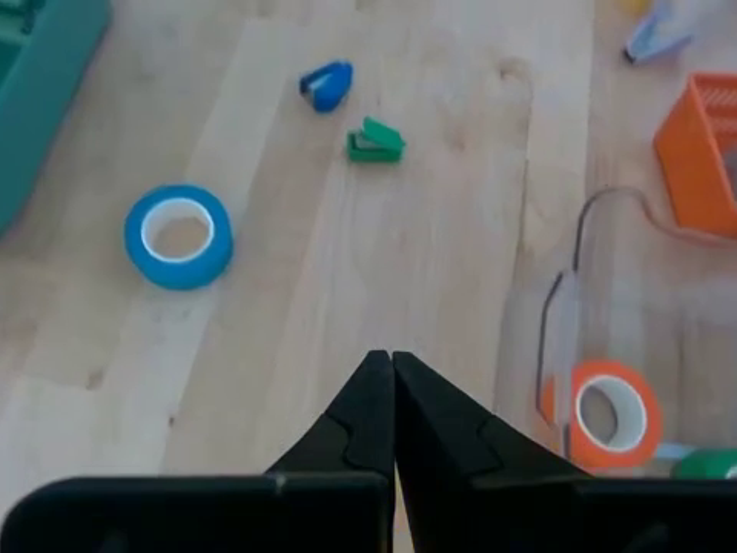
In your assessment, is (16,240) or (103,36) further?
(103,36)

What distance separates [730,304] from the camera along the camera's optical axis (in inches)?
14.27

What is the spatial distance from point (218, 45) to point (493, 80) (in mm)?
216

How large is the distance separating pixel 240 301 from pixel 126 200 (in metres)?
0.10

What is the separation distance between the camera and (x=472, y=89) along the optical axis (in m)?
0.39

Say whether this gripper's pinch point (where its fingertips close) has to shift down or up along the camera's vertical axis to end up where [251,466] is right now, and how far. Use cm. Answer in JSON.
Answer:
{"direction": "down", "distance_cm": 8.7}

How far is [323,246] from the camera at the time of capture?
0.33m

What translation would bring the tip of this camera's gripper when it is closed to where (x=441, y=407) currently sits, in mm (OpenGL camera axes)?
(7, 0, 31)

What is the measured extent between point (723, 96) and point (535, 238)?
0.18 m

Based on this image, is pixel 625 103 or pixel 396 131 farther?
pixel 625 103

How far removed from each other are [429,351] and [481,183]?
0.13 m

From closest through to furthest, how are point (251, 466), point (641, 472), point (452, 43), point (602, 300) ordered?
point (251, 466), point (641, 472), point (602, 300), point (452, 43)

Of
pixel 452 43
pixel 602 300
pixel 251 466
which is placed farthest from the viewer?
pixel 452 43

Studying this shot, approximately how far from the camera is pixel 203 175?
0.33m

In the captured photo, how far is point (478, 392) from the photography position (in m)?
0.31

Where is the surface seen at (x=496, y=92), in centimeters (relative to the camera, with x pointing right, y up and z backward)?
(10.0, 14.4, -39.7)

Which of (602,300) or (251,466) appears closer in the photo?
(251,466)

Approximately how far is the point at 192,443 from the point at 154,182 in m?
0.17

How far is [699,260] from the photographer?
37.1 cm

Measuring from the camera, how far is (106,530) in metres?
0.04

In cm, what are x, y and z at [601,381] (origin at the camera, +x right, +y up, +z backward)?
(13.7, -6.2, -30.0)

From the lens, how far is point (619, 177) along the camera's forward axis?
1.267ft

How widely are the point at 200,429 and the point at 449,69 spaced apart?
0.32 metres

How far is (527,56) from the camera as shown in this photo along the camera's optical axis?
0.41 metres

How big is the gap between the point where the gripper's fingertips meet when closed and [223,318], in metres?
0.21

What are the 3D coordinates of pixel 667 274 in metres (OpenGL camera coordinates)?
(0.212, 0.002, -0.363)

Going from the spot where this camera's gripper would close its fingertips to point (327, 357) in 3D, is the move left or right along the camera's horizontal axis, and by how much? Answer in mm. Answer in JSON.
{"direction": "left", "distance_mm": 29}
